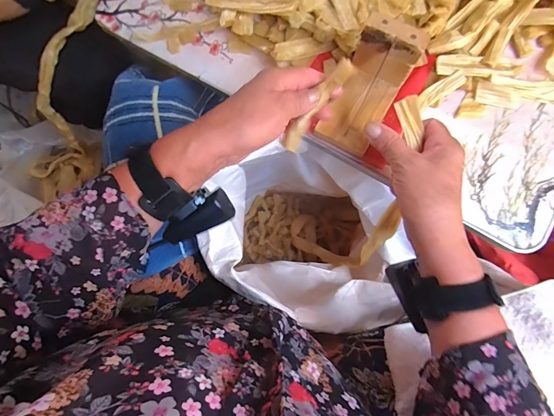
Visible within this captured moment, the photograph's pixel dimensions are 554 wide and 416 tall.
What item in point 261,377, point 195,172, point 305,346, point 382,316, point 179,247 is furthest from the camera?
point 382,316

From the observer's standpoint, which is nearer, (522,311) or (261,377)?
(261,377)

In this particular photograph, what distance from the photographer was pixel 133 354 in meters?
0.206

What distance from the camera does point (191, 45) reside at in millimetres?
402

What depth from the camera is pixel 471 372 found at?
0.241m

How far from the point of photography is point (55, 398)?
0.161 metres

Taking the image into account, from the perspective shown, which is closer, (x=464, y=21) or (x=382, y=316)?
(x=464, y=21)

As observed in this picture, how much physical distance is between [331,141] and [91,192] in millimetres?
237

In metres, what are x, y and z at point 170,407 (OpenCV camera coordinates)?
(-0.061, 0.113, 0.180)

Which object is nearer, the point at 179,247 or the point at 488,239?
the point at 488,239

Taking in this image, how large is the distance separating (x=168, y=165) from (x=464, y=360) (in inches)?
10.87

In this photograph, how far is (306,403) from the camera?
0.246 m

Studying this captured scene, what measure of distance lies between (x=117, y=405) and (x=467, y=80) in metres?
0.439

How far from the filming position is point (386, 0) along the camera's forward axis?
1.160 ft

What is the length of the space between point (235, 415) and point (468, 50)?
421mm

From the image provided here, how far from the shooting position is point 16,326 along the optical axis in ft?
0.707

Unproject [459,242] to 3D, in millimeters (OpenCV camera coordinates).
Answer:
(146, 28, 255)

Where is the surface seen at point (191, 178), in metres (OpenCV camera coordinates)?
(-0.072, -0.025, 0.267)

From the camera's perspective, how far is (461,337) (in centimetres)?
24.7

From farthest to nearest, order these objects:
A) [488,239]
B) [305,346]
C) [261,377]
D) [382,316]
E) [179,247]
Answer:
1. [382,316]
2. [179,247]
3. [488,239]
4. [305,346]
5. [261,377]

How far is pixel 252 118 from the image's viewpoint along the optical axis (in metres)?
0.253

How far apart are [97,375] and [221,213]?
0.159 m

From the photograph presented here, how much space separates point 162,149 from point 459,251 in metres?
0.249
